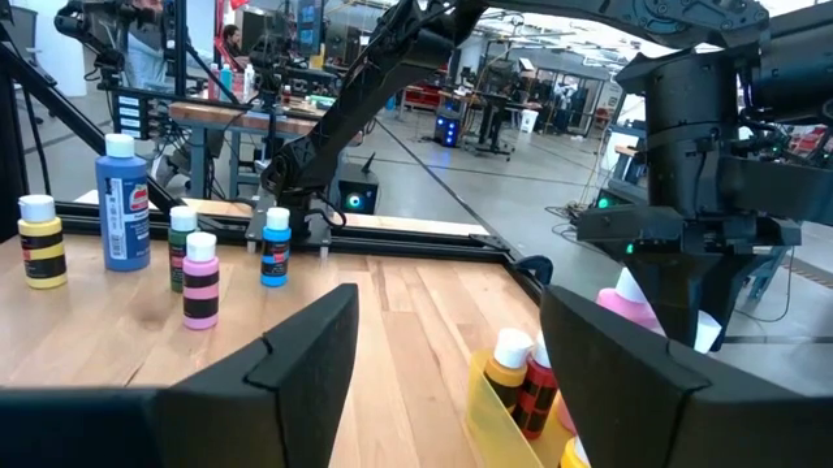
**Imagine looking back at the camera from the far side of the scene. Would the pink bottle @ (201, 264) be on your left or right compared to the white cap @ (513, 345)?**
Right.

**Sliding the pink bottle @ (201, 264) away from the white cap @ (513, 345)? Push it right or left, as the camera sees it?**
Left.

